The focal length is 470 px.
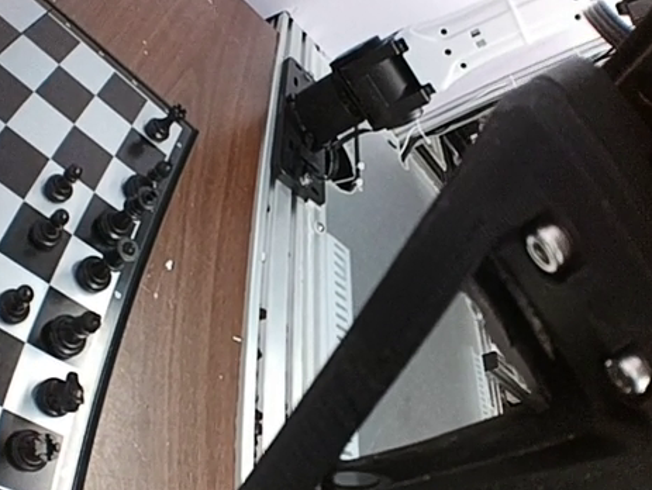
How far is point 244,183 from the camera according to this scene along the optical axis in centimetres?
39.0

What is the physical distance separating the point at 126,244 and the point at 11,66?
125 mm

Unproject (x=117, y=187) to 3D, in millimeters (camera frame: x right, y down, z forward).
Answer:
(-120, -35, 256)

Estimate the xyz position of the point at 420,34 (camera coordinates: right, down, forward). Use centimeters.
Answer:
(8.0, -18.6, 38.5)

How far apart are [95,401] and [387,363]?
0.186 metres

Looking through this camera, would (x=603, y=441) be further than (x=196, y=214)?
No

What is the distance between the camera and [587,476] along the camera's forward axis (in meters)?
0.053

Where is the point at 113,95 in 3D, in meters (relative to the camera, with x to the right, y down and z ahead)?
(-0.137, -0.099, 0.278)

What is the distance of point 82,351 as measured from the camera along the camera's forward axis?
0.200 meters

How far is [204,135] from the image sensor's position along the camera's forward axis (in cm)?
37.0

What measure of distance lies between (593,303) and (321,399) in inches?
1.55

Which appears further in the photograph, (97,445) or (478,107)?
(478,107)

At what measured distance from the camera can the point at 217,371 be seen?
288mm

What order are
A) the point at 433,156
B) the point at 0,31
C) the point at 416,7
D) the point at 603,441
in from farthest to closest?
the point at 433,156 > the point at 416,7 > the point at 0,31 > the point at 603,441

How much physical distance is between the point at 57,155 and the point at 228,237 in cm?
14.8

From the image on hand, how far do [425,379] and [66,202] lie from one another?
0.428 metres

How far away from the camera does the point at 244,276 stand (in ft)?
1.139

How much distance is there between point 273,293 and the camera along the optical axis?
14.42 inches

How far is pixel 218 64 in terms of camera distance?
1.404 ft

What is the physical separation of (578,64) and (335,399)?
0.057 metres

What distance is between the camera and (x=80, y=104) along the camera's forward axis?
253 mm

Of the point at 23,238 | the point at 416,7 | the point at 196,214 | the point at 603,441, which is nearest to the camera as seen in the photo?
the point at 603,441

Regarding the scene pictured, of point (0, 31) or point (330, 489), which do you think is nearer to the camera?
point (330, 489)
